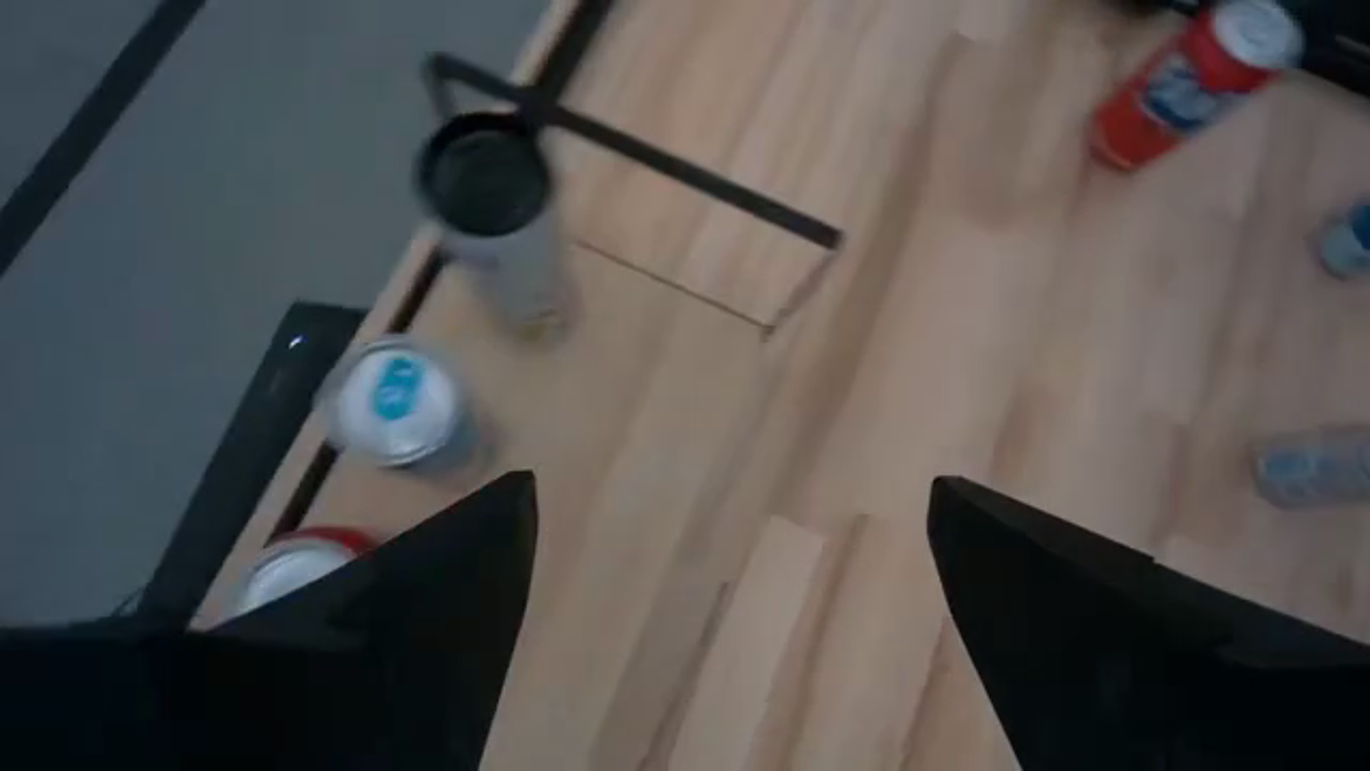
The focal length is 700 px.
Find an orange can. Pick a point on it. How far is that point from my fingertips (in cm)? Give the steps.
Where the fingertips would meet: at (753, 513), depth ≈ 11.0 cm
Orange can: at (1238, 46), depth ≈ 43.4 cm
Ahead = object depth − fingertip depth = 43.4 − 11.0 = 32.4 cm
Right of the fingertips ≈ 33.7 cm
Down from the fingertips ≈ -23.8 cm
Straight-line distance = √(ahead² + right² + down²) = √(32.4² + 33.7² + (-23.8)²) = 52.5 cm
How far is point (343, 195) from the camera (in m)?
1.32
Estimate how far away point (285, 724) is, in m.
0.04
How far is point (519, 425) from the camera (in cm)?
40.5
